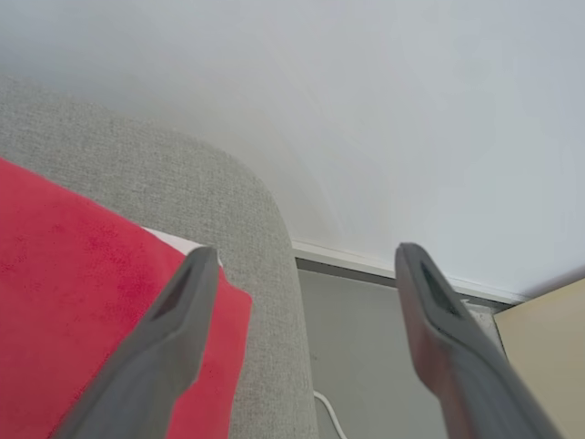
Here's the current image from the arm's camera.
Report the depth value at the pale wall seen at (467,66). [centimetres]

It's about 38.7 cm away.

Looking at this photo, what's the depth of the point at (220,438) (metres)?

0.187 m or so.

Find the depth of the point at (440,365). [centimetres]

About 7.8 cm.

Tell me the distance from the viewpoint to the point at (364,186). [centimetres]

I'd estimate 49.2 cm.

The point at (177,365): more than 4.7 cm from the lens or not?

Yes.

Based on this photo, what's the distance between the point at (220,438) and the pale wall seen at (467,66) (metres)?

Just about 0.355 m.

